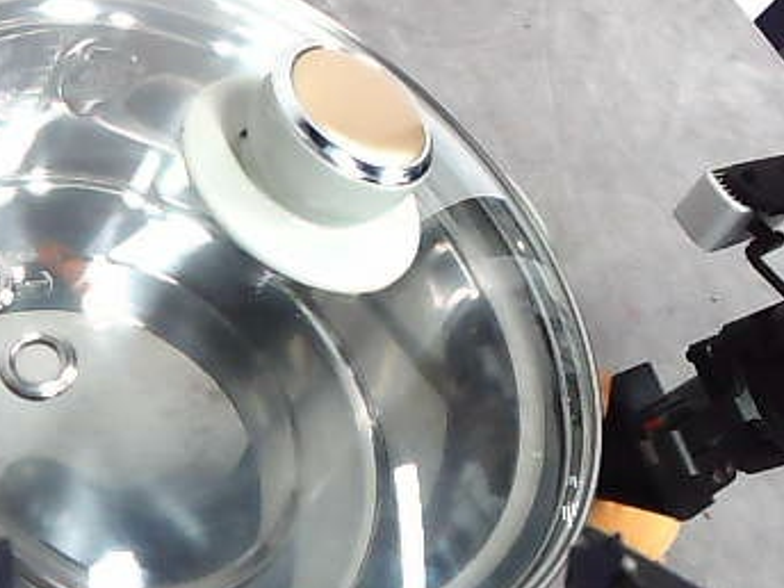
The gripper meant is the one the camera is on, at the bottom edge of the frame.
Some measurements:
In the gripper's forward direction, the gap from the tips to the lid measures 281 millimetres.
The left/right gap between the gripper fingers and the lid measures 47 millimetres to the left.
